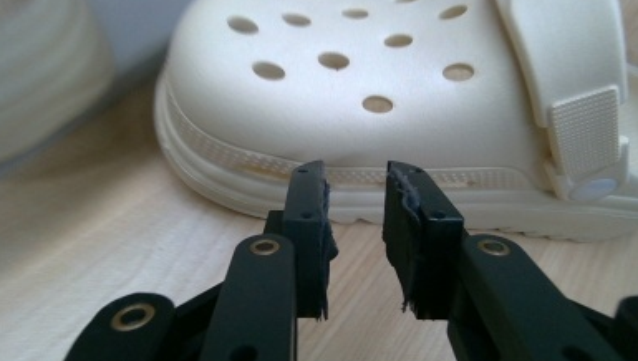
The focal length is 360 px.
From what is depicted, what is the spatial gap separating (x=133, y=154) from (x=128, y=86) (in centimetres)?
3.5

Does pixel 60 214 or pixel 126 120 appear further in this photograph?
pixel 126 120

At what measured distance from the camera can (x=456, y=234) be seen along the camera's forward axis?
0.070m

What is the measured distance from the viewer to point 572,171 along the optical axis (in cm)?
14.2

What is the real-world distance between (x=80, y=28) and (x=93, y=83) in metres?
0.021

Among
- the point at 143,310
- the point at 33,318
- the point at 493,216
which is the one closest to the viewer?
the point at 143,310

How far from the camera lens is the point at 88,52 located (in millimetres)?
133

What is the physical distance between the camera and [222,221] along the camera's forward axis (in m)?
0.156

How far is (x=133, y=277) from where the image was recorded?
14.0cm

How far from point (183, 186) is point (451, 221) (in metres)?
0.124

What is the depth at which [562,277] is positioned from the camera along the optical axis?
184mm

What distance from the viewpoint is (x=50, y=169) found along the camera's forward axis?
149 mm

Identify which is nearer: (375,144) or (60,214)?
(375,144)

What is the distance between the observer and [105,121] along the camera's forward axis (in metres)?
0.163

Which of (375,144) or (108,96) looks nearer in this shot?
(375,144)

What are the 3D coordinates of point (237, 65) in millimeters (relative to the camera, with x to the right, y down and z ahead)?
(-22, -32, 100)

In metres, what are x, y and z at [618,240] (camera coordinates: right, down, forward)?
(0.171, 0.035, 0.202)

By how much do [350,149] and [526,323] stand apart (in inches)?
2.69

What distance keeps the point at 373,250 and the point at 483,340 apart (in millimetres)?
102

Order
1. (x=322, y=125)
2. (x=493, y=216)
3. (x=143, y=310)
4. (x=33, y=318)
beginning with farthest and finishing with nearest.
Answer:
(x=493, y=216)
(x=33, y=318)
(x=322, y=125)
(x=143, y=310)

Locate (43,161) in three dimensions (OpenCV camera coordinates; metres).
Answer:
(-0.115, -0.008, 0.150)

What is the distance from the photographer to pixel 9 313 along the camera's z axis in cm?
12.6

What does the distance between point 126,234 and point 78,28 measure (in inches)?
3.06
